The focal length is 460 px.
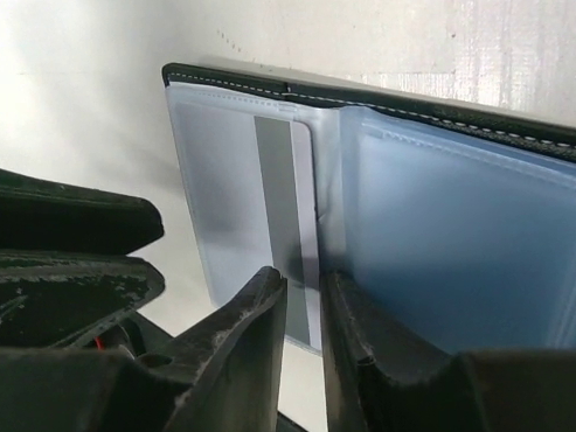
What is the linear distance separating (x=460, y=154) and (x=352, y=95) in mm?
33

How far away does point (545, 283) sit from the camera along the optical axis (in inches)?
3.69

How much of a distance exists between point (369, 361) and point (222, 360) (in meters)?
0.02

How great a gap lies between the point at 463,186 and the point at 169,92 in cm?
10.9

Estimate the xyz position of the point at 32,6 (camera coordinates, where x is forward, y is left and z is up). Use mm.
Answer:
(240, 130, 107)

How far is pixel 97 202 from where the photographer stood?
154mm

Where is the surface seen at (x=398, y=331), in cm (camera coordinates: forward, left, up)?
(8.9, -2.2, -2.3)

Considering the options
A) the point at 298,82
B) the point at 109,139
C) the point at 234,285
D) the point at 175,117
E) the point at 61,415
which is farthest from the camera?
the point at 109,139

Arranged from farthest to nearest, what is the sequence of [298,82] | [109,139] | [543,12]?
1. [109,139]
2. [298,82]
3. [543,12]

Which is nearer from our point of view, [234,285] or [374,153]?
[374,153]

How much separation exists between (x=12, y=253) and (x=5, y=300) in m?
0.01

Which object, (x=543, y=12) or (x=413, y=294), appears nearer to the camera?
(x=543, y=12)

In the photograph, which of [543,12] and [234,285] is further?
[234,285]

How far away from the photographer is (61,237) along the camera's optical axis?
0.16 meters

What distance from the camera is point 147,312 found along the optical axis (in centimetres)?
31.4

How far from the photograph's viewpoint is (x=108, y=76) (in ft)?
0.69

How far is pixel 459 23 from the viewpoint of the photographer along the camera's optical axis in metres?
0.09

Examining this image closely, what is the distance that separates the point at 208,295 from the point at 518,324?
16.1 cm

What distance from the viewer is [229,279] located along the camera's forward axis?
0.19 metres

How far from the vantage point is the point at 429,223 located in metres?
0.11

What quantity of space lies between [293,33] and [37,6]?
17.8 centimetres

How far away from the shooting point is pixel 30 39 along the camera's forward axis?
25.9cm

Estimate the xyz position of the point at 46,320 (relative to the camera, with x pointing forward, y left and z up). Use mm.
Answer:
(137, 71, -31)
